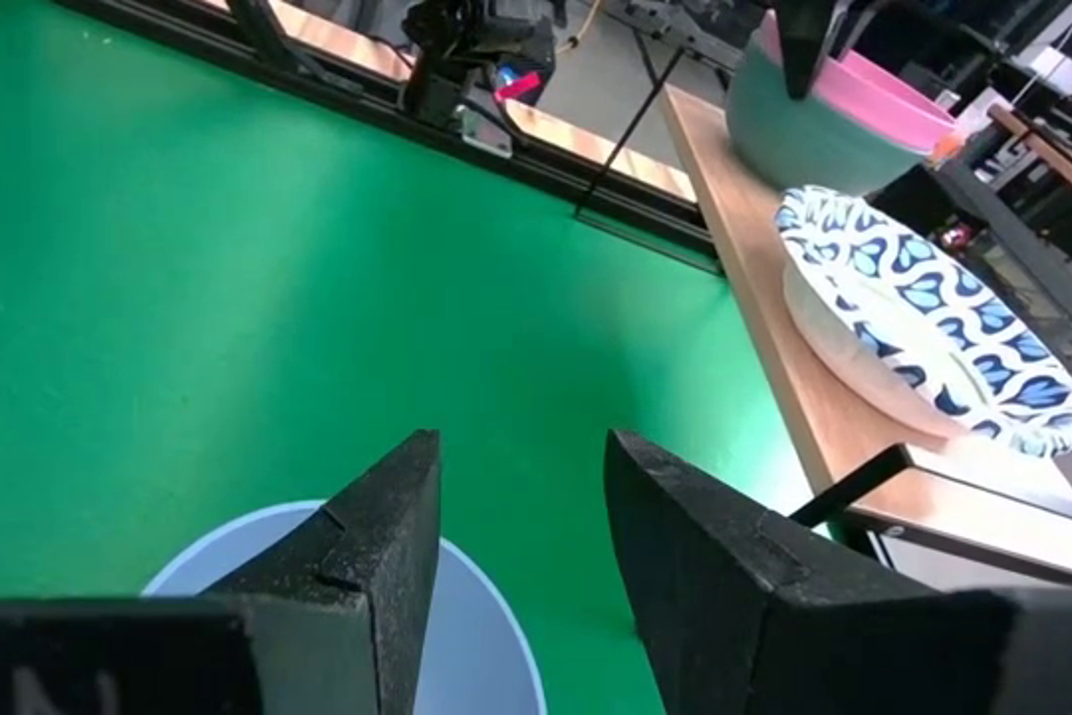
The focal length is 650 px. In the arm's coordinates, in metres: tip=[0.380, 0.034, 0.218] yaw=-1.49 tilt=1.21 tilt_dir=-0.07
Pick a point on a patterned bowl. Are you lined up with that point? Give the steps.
Patterned bowl: at (858, 277)
Where the gripper would land if lowered vertically: below the image
Gap right in the image ≈ 0.258 m
Gap up in the image ≈ 0.256 m
Image right, in the arm's axes = (cos(yaw), sin(yaw)) = (cos(-1.49), sin(-1.49)) = (0.081, -0.997)
Image up, in the arm's axes = (-sin(yaw), cos(yaw)) = (0.997, 0.081)
Move = gap right * image right + gap up * image up = 0.258 * (0.081, -0.997) + 0.256 * (0.997, 0.081) = (0.276, -0.236) m
Target = tip + move = (0.380, 0.034) + (0.276, -0.236) = (0.656, -0.202) m
Distance to move = sqrt(0.276^2 + (-0.236)^2) = 0.363 m
Lined up (within 0.02 m)? 0.363 >= 0.02, so no
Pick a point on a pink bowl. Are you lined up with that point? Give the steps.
Pink bowl: at (858, 88)
Where the gripper would land if lowered vertically: below the image
Gap right in the image ≈ 0.221 m
Gap up in the image ≈ 0.326 m
Image right, in the arm's axes = (cos(yaw), sin(yaw)) = (cos(-1.49), sin(-1.49)) = (0.081, -0.997)
Image up, in the arm's axes = (-sin(yaw), cos(yaw)) = (0.997, 0.081)
Move = gap right * image right + gap up * image up = 0.221 * (0.081, -0.997) + 0.326 * (0.997, 0.081) = (0.343, -0.194) m
Target = tip + move = (0.380, 0.034) + (0.343, -0.194) = (0.723, -0.160) m
Distance to move = sqrt(0.343^2 + (-0.194)^2) = 0.394 m
Lined up (within 0.02 m)? 0.394 >= 0.02, so no
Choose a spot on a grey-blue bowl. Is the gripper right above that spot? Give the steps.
Grey-blue bowl: at (804, 147)
Where the gripper would land if lowered vertically: below the image
Gap right in the image ≈ 0.223 m
Gap up in the image ≈ 0.336 m
Image right, in the arm's axes = (cos(yaw), sin(yaw)) = (cos(-1.49), sin(-1.49)) = (0.081, -0.997)
Image up, in the arm's axes = (-sin(yaw), cos(yaw)) = (0.997, 0.081)
Move = gap right * image right + gap up * image up = 0.223 * (0.081, -0.997) + 0.336 * (0.997, 0.081) = (0.353, -0.195) m
Target = tip + move = (0.380, 0.034) + (0.353, -0.195) = (0.733, -0.161) m
Distance to move = sqrt(0.353^2 + (-0.195)^2) = 0.403 m
Lined up (within 0.02 m)? 0.403 >= 0.02, so no
